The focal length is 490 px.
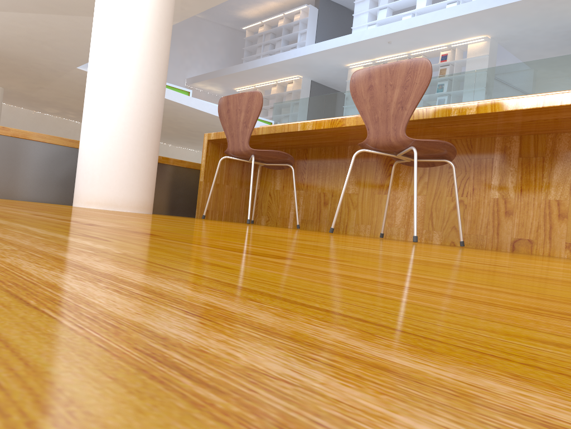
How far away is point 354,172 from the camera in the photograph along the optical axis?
306 cm

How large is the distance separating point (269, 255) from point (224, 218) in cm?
332

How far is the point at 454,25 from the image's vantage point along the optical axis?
950cm

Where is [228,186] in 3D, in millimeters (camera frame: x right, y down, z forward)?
(-417, -206, 3609)

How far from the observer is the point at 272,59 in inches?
507

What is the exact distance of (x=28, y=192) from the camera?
9.60ft

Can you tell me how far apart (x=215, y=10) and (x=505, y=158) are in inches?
585

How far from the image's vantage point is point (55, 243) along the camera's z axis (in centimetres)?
24

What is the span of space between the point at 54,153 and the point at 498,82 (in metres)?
7.76

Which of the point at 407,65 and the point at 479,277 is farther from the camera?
the point at 407,65

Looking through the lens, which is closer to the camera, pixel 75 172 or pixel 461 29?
pixel 75 172

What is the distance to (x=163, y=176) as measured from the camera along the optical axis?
3.52m

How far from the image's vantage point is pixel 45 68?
9.38 meters

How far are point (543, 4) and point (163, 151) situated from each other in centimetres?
1103

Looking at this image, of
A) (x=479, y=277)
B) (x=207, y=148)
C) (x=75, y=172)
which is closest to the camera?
(x=479, y=277)

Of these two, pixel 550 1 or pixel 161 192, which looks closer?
pixel 161 192

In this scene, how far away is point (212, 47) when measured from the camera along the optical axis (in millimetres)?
16571

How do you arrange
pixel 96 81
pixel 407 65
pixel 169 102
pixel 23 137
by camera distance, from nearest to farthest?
pixel 407 65 → pixel 96 81 → pixel 23 137 → pixel 169 102

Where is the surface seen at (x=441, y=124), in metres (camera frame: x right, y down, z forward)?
(0.72, -0.41, 2.28)

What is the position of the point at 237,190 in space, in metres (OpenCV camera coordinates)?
(-0.35, -0.18, 3.67)

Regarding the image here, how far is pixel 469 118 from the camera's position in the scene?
211 cm

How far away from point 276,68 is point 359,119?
11322mm

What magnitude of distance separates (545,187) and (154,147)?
2.00 meters
